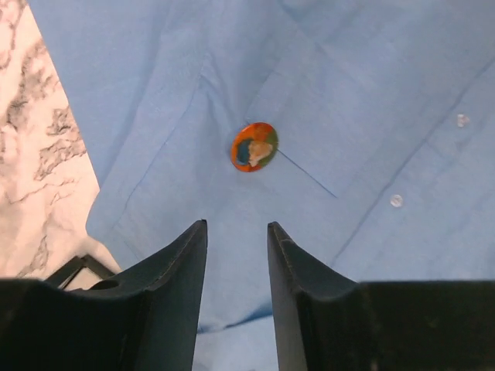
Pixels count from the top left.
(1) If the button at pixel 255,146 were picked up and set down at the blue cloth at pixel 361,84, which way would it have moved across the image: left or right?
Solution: right
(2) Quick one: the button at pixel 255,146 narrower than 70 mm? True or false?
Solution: true
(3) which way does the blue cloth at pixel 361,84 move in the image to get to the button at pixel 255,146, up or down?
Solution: down
